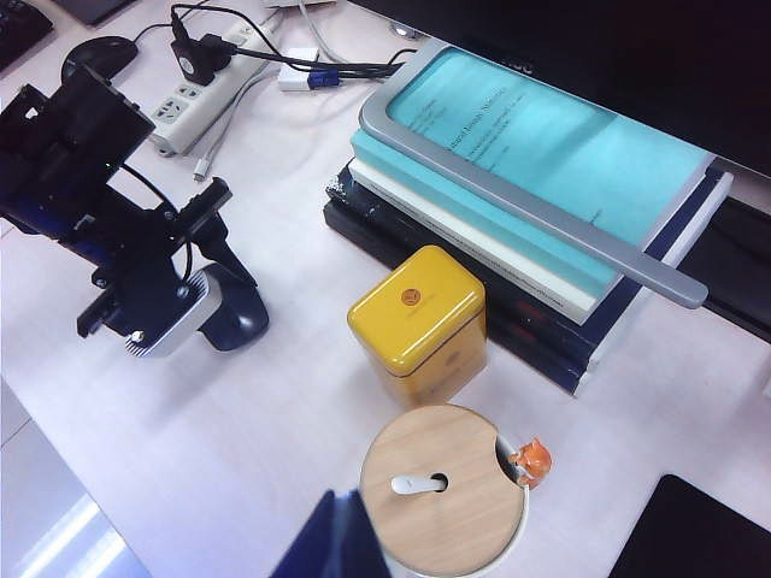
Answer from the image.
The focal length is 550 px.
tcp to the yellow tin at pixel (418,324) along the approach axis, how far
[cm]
Approximately 22.5 cm.
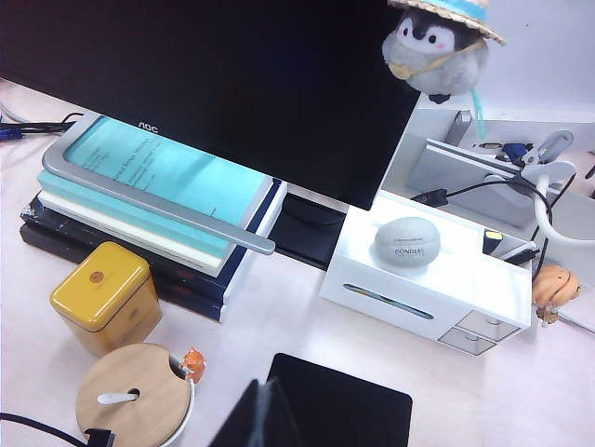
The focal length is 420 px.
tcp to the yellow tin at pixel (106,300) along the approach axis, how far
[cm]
Approximately 24.4 cm.
